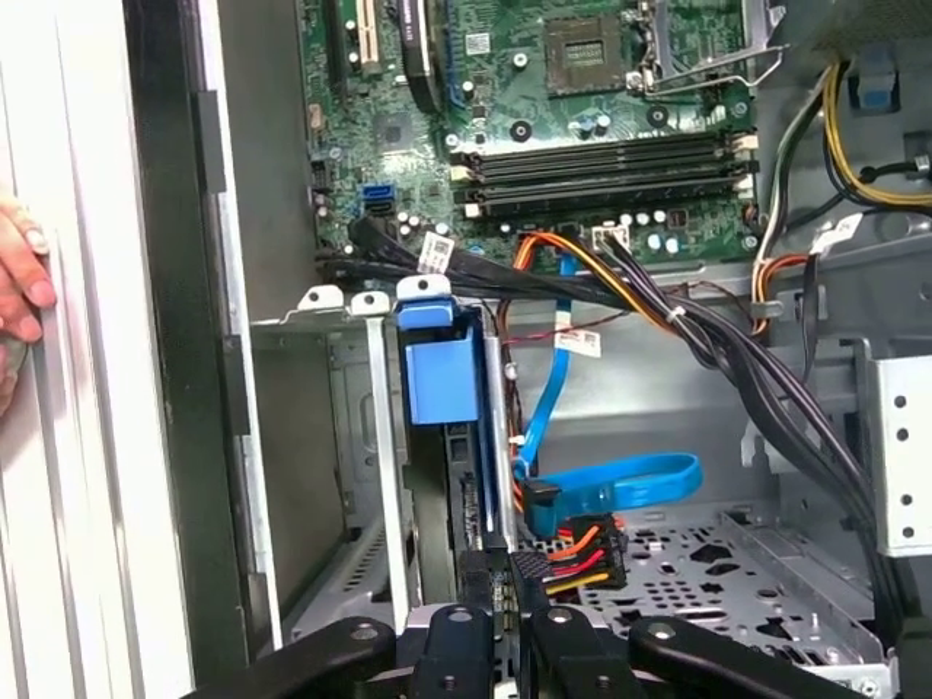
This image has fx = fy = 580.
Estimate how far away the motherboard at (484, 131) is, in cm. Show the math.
True size ≈ 24.2 cm
Endpoints: (309, 131), (753, 131)
Apparent size = 753 - 309 = 444 px
Distance = focal length * true size / apparent size = 580 * 24.2 / 444 = 31.6 cm
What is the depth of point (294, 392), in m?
0.281
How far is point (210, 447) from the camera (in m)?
0.177
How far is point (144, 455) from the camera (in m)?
0.364
